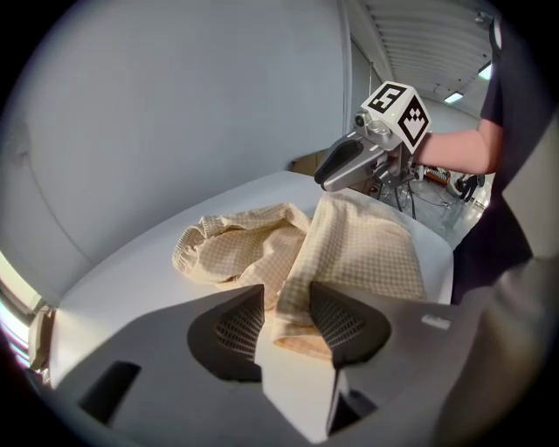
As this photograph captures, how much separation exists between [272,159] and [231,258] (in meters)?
0.648

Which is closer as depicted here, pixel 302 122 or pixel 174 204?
pixel 174 204

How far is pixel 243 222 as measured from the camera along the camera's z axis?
191 mm

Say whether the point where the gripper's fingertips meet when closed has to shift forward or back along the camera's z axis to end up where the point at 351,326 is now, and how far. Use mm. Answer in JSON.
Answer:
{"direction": "back", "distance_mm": 54}

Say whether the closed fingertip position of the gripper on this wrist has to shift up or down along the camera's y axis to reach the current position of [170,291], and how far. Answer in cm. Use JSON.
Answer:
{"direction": "down", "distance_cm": 5.8}

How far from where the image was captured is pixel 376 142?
14.8 cm

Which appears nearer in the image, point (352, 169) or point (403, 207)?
point (352, 169)

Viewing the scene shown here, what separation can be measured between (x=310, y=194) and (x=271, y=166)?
42.5 centimetres

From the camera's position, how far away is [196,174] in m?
0.436

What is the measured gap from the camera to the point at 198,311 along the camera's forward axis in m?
0.050

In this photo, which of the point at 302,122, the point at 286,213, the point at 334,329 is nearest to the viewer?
the point at 334,329

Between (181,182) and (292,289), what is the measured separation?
0.523 m

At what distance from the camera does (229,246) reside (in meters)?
0.180

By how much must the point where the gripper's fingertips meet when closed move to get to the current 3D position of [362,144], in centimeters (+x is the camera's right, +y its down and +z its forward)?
(11.4, -17.2, 5.7)

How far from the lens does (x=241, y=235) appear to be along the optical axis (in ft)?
0.631

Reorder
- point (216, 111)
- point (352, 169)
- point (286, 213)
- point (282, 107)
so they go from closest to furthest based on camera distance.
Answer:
point (352, 169), point (286, 213), point (216, 111), point (282, 107)

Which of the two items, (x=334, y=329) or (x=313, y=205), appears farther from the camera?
(x=313, y=205)

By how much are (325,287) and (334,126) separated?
53.80 inches

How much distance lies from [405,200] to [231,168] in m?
3.077

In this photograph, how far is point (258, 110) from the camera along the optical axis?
0.492 m

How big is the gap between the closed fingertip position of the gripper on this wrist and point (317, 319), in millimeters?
37

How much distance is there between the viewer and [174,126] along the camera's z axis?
0.303 meters

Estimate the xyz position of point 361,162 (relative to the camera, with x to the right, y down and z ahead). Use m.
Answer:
(0.108, -0.083, 0.159)

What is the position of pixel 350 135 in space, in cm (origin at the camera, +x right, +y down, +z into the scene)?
(11.8, -15.2, 19.3)

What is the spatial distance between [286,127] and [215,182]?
50.3 cm

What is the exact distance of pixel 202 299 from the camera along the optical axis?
0.060 meters

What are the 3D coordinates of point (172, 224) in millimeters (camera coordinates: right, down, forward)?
(-313, 8, 311)
